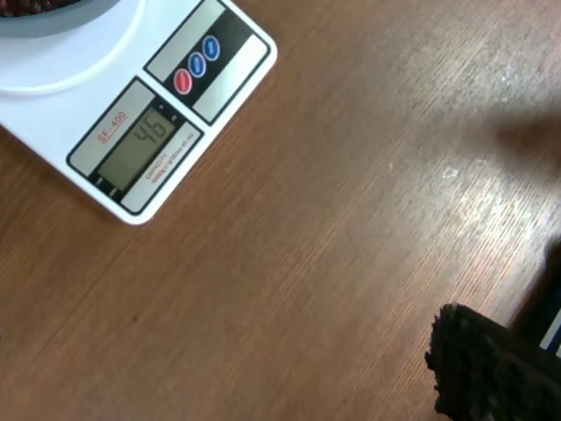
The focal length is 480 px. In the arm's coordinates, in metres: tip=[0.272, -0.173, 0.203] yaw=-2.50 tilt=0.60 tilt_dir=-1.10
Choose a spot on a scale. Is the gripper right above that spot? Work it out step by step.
Scale: pixel (120, 92)
Going straight down, the gripper lands at: (180, 257)
Gap right in the image ≈ -0.040 m
Gap up in the image ≈ 0.100 m
Image right, in the arm's axes = (cos(yaw), sin(yaw)) = (cos(-2.50), sin(-2.50)) = (-0.801, -0.598)
Image up, in the arm's axes = (-sin(yaw), cos(yaw)) = (0.598, -0.801)
Move = gap right · image right + gap up · image up = -0.040 · (-0.801, -0.598) + 0.100 · (0.598, -0.801) = (0.092, -0.056) m
New position = tip + move = (0.272, -0.173) + (0.092, -0.056) = (0.364, -0.229) m
Length of the move = √(0.092² + (-0.056)²) = 0.108 m
Lined up (within 0.02 m)? 0.108 ≥ 0.02, so no
